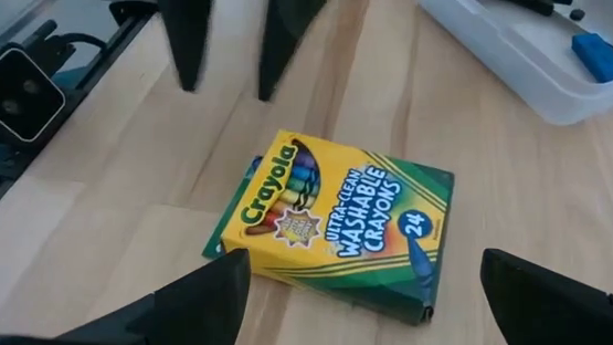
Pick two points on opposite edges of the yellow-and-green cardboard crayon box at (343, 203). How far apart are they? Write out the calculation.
Actual size ≈ 7.5 cm
Opposite edges: (316, 289), (361, 150)
Apparent size = √((361 − 316)² + (289 − 150)²) = 146 px
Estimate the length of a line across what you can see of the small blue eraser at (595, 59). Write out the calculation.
Actual size ≈ 2.2 cm
Opposite edges: (587, 67), (610, 47)
Apparent size = √((610 − 587)² + (67 − 47)²) = 30 px
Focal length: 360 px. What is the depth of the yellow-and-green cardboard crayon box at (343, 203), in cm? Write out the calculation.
Depth = focal length × actual size ÷ apparent size = 360 × 7.5 ÷ 146 = 18.5 cm
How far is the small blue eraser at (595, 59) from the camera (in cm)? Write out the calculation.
Depth = focal length × actual size ÷ apparent size = 360 × 2.2 ÷ 30 = 26.4 cm
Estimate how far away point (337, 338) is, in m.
0.164
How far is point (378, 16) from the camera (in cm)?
30.2
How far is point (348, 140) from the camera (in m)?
0.228
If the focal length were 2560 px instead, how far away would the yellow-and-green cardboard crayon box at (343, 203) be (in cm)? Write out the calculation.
Depth = focal length × actual size ÷ apparent size = 2560 × 7.5 ÷ 146 = 131.5 cm
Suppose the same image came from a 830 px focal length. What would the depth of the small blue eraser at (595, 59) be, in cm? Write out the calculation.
Depth = focal length × actual size ÷ apparent size = 830 × 2.2 ÷ 30 = 60.9 cm
